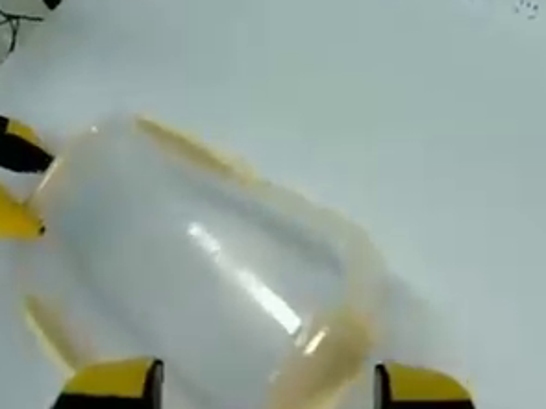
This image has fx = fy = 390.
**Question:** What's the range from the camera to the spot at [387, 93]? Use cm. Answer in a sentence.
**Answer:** The z-distance from the camera to the spot at [387, 93] is 23.8 cm.

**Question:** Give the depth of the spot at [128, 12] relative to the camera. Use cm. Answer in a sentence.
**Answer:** The depth of the spot at [128, 12] is 39.9 cm.

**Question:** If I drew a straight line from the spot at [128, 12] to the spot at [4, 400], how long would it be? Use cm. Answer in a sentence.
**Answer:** The spot at [128, 12] and the spot at [4, 400] sit about 42.7 cm from each other.

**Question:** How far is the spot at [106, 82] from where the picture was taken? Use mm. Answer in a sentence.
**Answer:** From where the picture was taken, the spot at [106, 82] is about 344 mm away.

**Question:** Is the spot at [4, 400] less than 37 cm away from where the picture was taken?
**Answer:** Yes.

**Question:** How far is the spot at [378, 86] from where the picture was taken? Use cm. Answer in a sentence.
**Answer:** The depth of the spot at [378, 86] is 24.3 cm.

